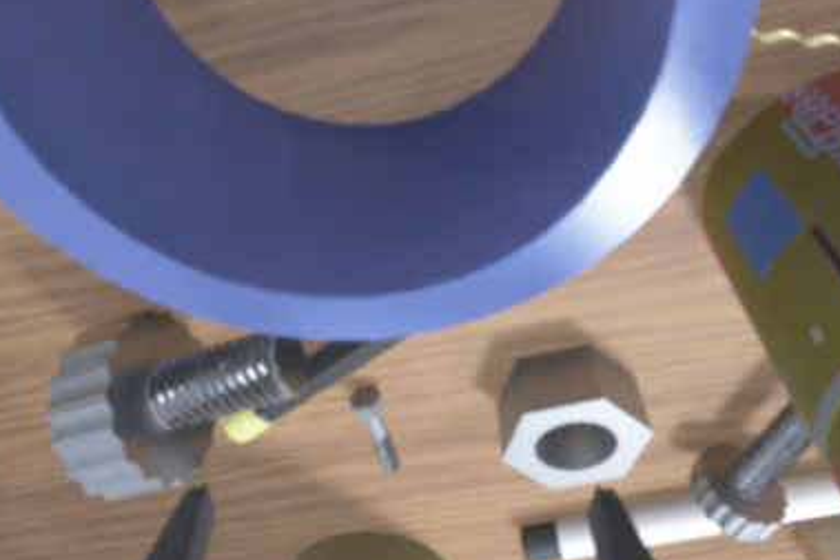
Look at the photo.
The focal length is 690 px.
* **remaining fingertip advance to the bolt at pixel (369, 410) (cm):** 4.3
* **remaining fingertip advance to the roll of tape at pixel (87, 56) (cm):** 2.8
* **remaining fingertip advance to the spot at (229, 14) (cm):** 5.4
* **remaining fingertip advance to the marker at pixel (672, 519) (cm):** 4.0
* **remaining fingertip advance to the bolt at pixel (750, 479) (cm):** 3.4
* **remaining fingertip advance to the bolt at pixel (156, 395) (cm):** 2.8
